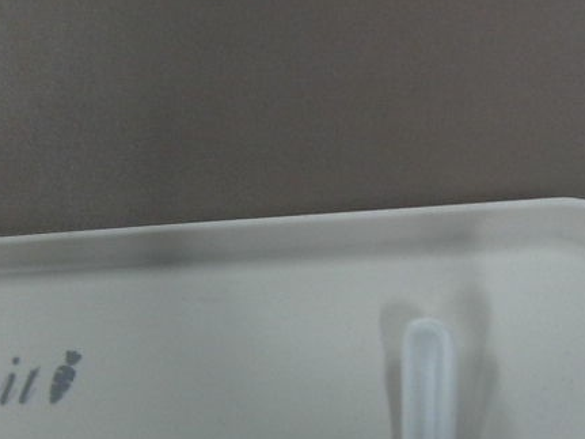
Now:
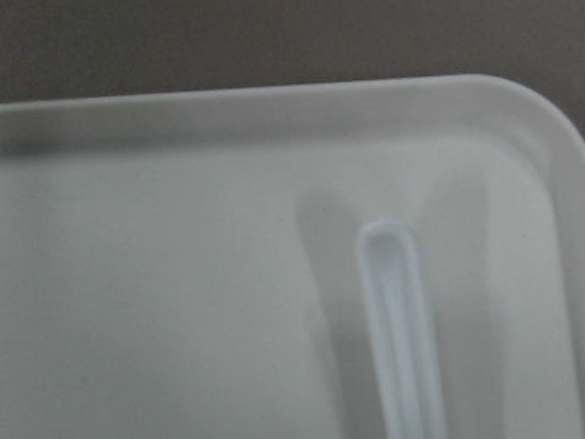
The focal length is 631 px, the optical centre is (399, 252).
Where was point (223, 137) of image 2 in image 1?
[323, 252]
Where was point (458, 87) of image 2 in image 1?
[544, 205]
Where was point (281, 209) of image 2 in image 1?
[375, 320]
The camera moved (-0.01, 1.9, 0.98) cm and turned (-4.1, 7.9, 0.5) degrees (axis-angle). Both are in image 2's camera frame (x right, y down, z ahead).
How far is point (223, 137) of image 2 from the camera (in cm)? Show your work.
In image 1: (323, 252)
Lens distortion: small
With the camera's turn undone = (323, 252) rotated by (4.1, -7.9, -0.5) degrees = (232, 207)
Shift in y = 207 - 137 = 70 px
Pixels from centre = 207 - 252 = -45 px
Depth = (focal length × move down - pixels from centre × move ahead) / shift = (631 × 1.9 - (-45) × 0.98) / 70 = (1198.9 - (-44.1)) / 70 = 1243 / 70 = 17.8 cm
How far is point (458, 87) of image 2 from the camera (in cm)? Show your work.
In image 1: (544, 205)
Lens distortion: small
With the camera's turn undone = (544, 205) rotated by (4.1, -7.9, -0.5) degrees = (455, 160)
Shift in y = 160 - 87 = 73 px
Pixels from centre = 160 - 252 = -92 px
Depth = (focal length × move down - pixels from centre × move ahead) / shift = (631 × 1.9 - (-92) × 0.98) / 73 = (1198.9 - (-90.16)) / 73 = 1289.06 / 73 = 17.7 cm
